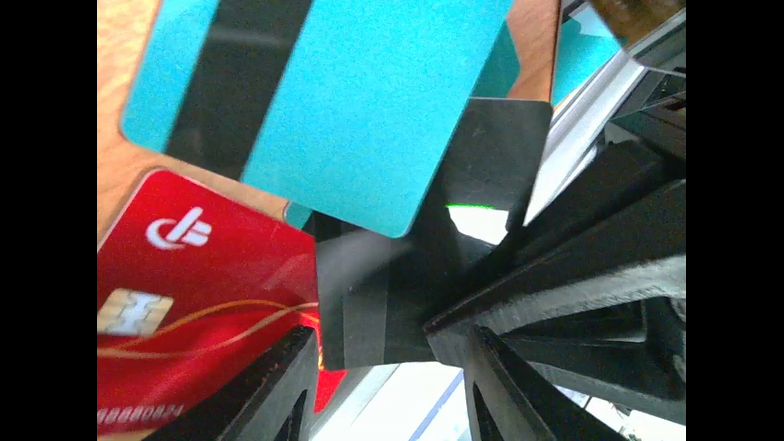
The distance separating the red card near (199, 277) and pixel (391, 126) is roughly 4.9 centimetres.
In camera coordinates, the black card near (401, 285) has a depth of 10.3 centimetres.
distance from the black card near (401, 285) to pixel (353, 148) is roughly 4.8 centimetres
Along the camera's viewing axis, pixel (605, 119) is 21.0 centimetres out.
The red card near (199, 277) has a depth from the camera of 7.2 centimetres.
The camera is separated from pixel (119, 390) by 7.0 centimetres.
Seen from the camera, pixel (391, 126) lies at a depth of 6.8 centimetres.
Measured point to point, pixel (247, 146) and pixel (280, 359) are 4.3 centimetres apart.
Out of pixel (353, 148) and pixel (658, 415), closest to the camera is pixel (353, 148).
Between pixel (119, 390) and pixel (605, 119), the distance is 24.7 centimetres.
